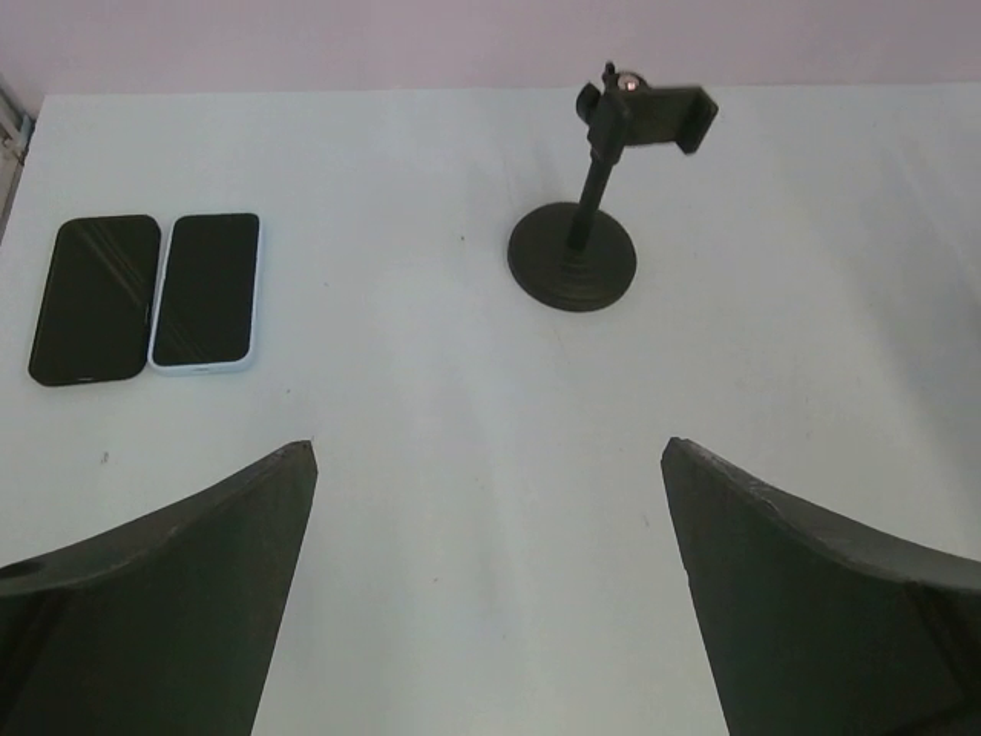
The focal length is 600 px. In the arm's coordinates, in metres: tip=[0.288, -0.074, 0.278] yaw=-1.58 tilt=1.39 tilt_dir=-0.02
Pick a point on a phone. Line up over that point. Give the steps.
Phone: pixel (203, 333)
Spot straight below the gripper: (457, 603)
Error right in the image: about -0.196 m
Error up in the image: about 0.186 m
Image right, in the arm's axes = (cos(yaw), sin(yaw)) = (cos(-1.58), sin(-1.58)) = (-0.009, -1.000)
Image up, in the arm's axes = (-sin(yaw), cos(yaw)) = (1.000, -0.009)
Move = error right * image right + error up * image up = -0.196 * (-0.009, -1.000) + 0.186 * (1.000, -0.009) = (0.188, 0.194) m
Target = tip + move = (0.288, -0.074) + (0.188, 0.194) = (0.476, 0.120) m
Length of the move = sqrt(0.188^2 + 0.194^2) = 0.270 m
Lined up to begin with (within 0.02 m)? 0.270 >= 0.02, so no
